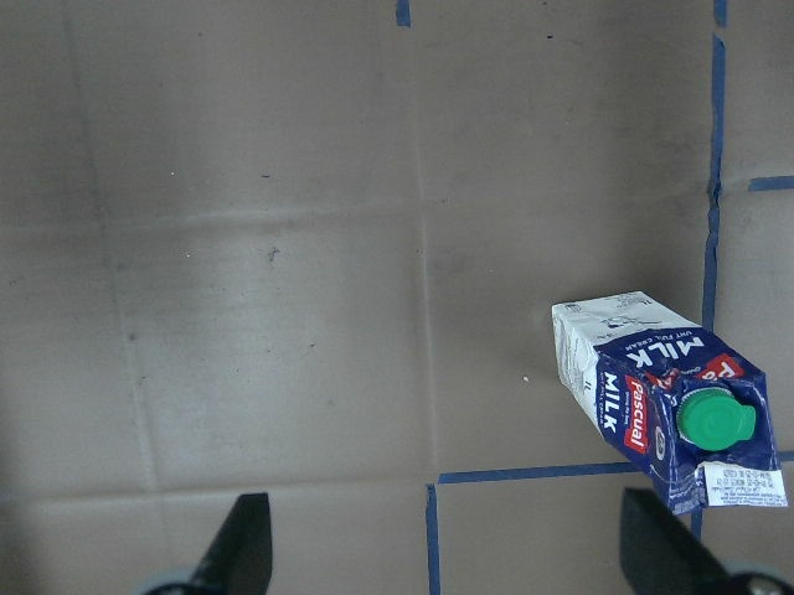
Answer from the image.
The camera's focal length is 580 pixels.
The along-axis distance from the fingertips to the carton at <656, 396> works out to 144 millimeters.
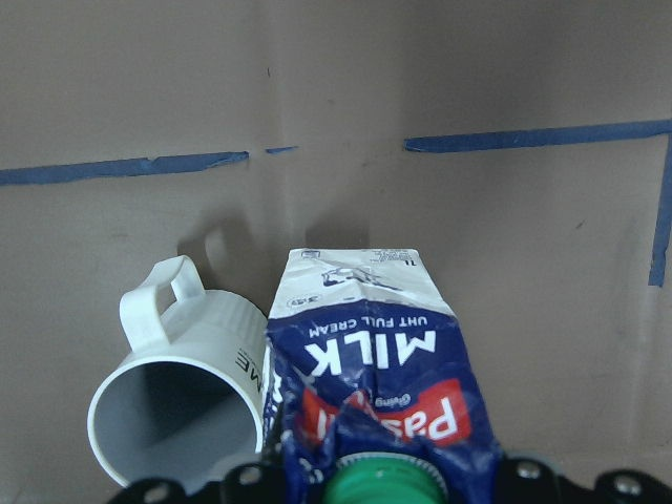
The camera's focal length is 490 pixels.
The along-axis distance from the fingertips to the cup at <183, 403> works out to 136 millimeters.
